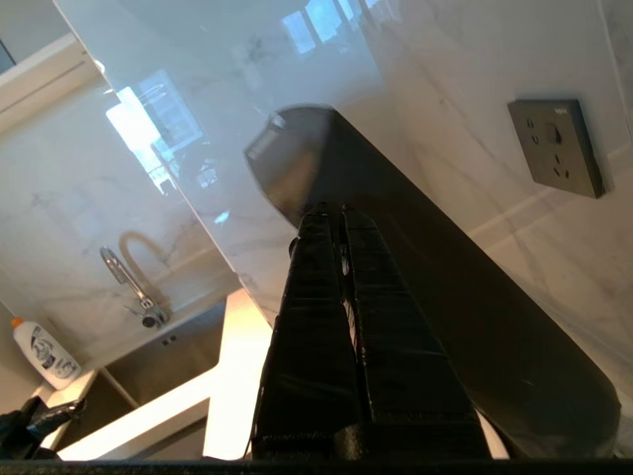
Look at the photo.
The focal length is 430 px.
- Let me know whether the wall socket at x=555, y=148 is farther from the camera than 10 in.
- Yes
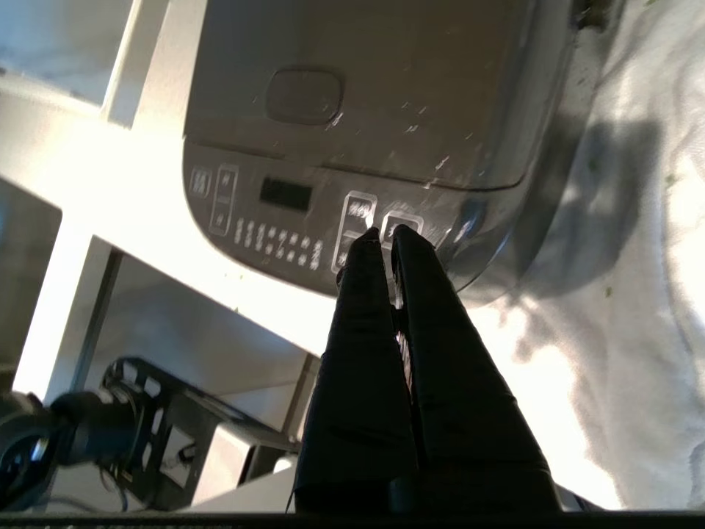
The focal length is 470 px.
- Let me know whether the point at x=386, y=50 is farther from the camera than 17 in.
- No
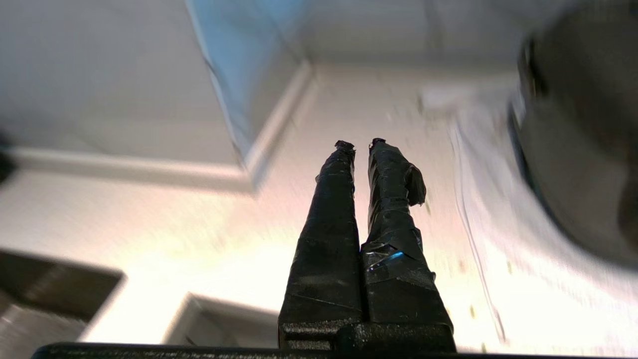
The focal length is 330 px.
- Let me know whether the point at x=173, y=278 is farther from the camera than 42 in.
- No
